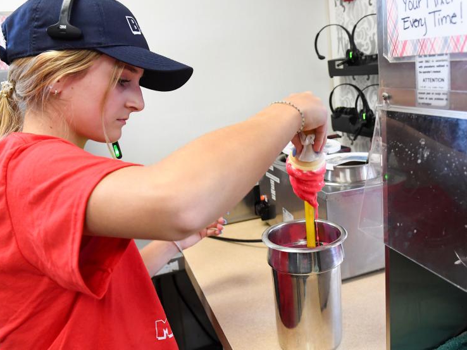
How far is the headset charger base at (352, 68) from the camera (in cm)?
160.3
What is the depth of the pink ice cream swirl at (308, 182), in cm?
81.0
